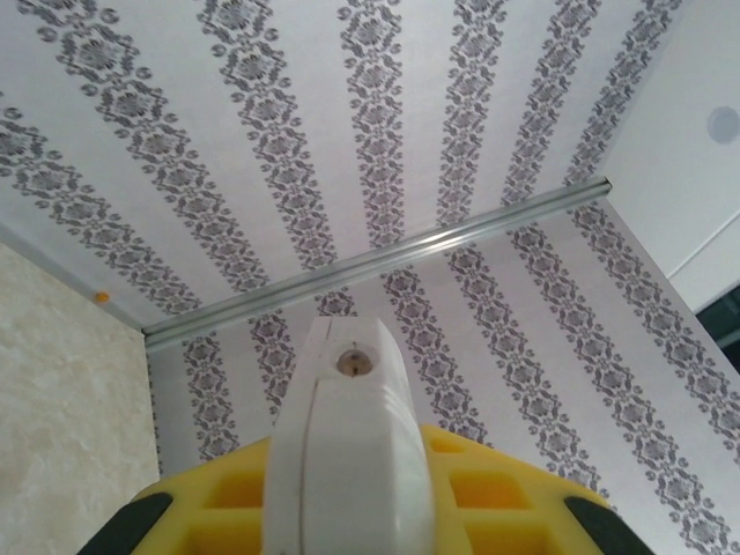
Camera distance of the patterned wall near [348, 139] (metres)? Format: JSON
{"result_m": 0.626}

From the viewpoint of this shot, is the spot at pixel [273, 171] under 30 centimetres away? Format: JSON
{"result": false}

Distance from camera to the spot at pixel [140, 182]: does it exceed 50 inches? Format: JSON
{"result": false}

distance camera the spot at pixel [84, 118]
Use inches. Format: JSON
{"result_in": 18.7}

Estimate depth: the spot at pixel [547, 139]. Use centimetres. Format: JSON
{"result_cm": 77.4}

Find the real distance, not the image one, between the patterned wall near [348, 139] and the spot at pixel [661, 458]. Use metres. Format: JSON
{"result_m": 0.687}

